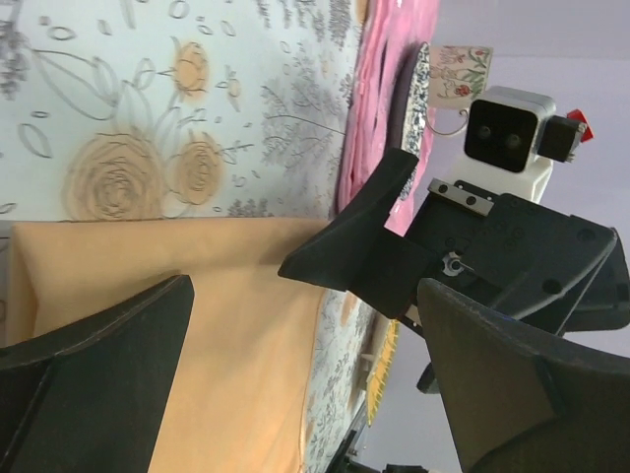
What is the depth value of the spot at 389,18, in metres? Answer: 0.375 m
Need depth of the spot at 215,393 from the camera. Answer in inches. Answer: 7.8 in
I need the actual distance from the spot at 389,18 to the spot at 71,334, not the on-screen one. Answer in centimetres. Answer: 39.8 cm
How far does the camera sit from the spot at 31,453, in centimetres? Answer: 6.8 cm
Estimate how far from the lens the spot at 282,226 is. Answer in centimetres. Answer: 23.8 cm
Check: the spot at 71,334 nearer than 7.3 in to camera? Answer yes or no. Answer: yes
